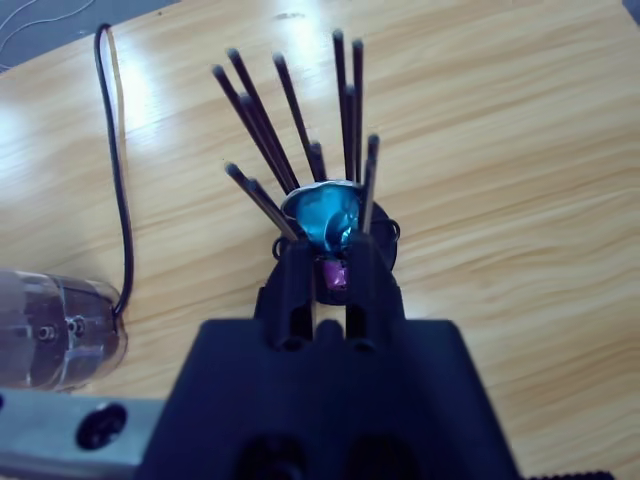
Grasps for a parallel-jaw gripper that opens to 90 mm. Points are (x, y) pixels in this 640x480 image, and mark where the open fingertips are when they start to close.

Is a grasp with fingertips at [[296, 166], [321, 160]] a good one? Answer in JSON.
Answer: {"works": false, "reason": "off_balance"}

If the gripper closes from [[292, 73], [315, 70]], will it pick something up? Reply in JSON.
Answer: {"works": false, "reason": "finger_hits_object"}

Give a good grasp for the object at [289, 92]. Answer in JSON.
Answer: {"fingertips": [[277, 112], [309, 103]]}

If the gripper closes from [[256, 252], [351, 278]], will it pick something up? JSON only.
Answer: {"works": false, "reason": "slips"}

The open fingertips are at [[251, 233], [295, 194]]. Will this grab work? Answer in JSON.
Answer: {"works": true}

